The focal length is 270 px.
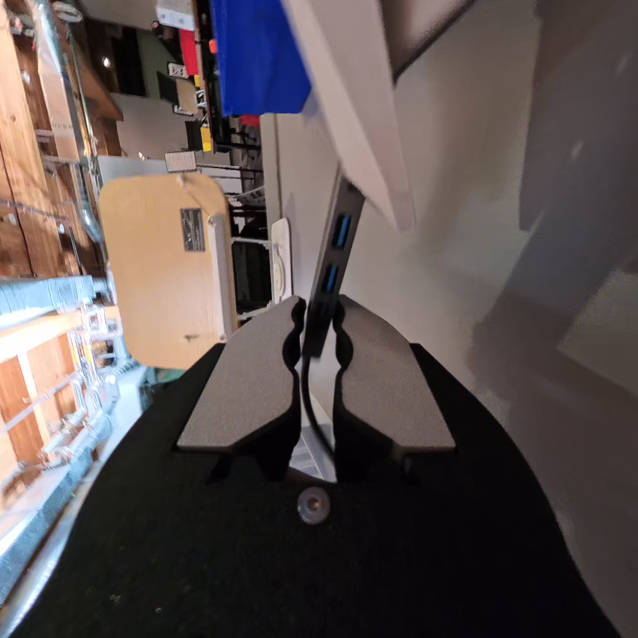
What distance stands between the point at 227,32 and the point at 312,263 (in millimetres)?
240

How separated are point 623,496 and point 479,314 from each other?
0.085m

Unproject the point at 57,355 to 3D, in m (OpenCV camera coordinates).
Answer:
(-4.160, 0.575, 4.267)

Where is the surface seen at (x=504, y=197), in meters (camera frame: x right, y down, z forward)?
(0.087, -0.057, 0.125)

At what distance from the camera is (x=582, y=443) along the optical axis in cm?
10.7

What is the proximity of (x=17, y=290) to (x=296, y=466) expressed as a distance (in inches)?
142.83

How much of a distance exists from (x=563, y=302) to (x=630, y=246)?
0.026 m

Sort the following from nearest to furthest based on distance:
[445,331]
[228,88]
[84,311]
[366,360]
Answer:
[366,360] < [445,331] < [228,88] < [84,311]

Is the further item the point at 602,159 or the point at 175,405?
the point at 602,159

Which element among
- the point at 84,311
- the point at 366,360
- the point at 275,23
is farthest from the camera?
the point at 84,311

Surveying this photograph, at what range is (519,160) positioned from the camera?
0.117 meters

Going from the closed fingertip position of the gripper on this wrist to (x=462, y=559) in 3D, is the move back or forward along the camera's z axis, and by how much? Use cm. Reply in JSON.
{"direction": "back", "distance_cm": 10.0}

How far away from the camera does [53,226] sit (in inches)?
160.32

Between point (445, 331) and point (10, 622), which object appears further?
point (10, 622)

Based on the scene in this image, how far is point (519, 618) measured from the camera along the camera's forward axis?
0.038 m

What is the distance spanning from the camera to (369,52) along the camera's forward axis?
0.181ft

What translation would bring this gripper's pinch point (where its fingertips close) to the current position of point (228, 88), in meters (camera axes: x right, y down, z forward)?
(-0.099, -0.248, 0.157)

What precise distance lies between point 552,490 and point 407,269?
141 millimetres

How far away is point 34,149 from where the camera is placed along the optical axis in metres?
3.812

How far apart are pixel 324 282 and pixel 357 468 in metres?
0.203

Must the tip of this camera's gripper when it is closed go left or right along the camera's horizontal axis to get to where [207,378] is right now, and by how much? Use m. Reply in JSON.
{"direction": "left", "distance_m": 0.032}

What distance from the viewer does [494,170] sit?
12.8 centimetres

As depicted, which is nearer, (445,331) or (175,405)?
(175,405)

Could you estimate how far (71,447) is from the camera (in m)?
3.562

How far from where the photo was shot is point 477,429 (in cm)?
6.6

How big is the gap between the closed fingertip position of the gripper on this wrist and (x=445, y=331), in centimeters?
8.6

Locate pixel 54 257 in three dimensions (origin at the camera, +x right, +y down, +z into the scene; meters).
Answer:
(-4.059, -0.940, 4.105)
